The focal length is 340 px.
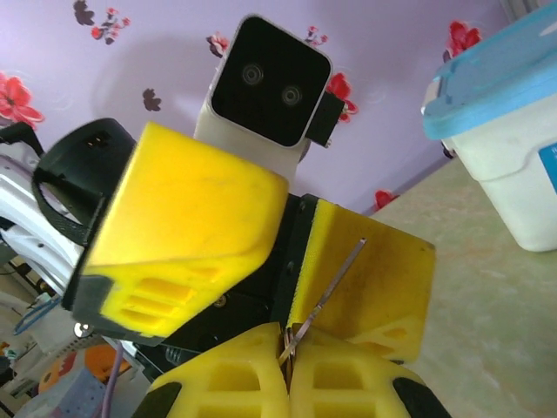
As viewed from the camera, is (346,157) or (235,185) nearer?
(235,185)

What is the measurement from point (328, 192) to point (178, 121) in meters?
0.329

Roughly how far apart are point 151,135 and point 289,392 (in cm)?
5.3

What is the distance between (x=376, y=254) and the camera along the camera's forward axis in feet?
0.260

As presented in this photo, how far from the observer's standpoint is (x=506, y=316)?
306 millimetres

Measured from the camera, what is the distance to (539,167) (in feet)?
0.937

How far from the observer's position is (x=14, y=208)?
11.49 inches

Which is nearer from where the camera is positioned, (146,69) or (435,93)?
(435,93)

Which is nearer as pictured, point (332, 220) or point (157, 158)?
point (157, 158)

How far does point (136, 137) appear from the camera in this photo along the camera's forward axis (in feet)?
2.109

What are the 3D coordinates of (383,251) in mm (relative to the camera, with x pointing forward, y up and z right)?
(78, -10, 24)

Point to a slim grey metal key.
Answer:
[342,272]

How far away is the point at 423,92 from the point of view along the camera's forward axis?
67.8 centimetres

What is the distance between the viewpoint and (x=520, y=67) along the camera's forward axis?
27.5cm

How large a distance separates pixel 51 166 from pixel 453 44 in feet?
2.401

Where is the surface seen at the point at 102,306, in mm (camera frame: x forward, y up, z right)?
(72, -21, -38)

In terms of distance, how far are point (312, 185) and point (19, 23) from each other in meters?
0.596

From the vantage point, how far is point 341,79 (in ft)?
2.156
